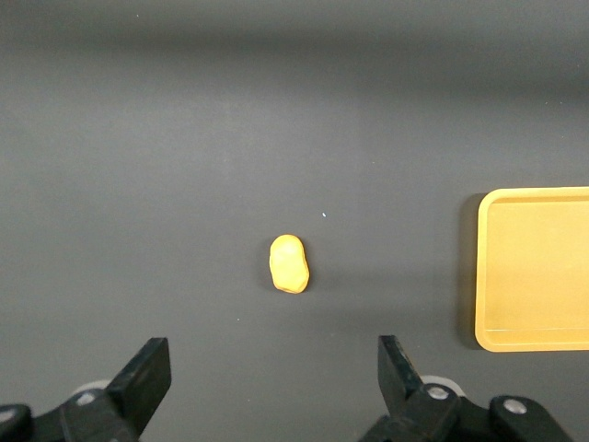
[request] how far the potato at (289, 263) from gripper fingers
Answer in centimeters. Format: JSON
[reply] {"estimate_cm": 38.8}
